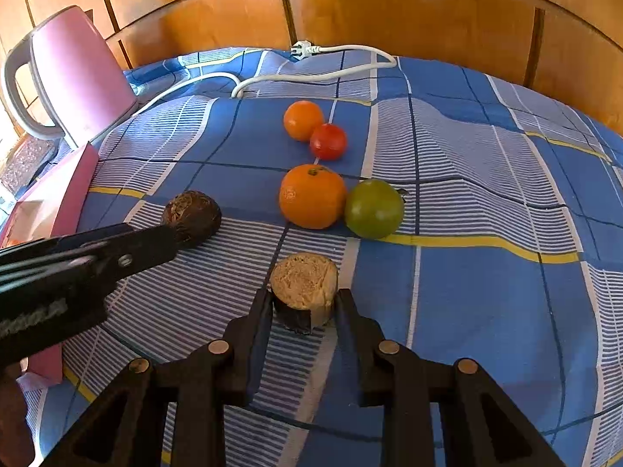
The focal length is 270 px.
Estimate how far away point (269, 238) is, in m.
0.160
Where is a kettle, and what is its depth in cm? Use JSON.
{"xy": [102, 97], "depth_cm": 27.7}
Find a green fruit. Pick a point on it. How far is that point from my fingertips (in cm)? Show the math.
Where the fingertips would meet: at (304, 298), depth ~ 12.9 cm
Green fruit: at (374, 209), depth ~ 13.6 cm
Forward = object depth - fingertip depth = 13.6 - 12.9 = 0.7 cm
Right of the fingertips ~ 3.6 cm
Down from the fingertips ~ -4.5 cm
Total distance = sqrt(forward**2 + right**2 + down**2) = sqrt(0.7**2 + 3.6**2 + (-4.5)**2) = 5.8 cm
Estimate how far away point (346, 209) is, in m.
0.146
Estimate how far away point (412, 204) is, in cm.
16.1
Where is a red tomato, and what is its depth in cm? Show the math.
Location: (329, 138)
Edge pixels: (309, 142), (346, 142)
Size in pixels = 346 - 309 = 37 px
Physical size ~ 2.8 cm
Distance = focal length * physical size / size in pixels = 270 * 2.8 / 37 = 20.4 cm
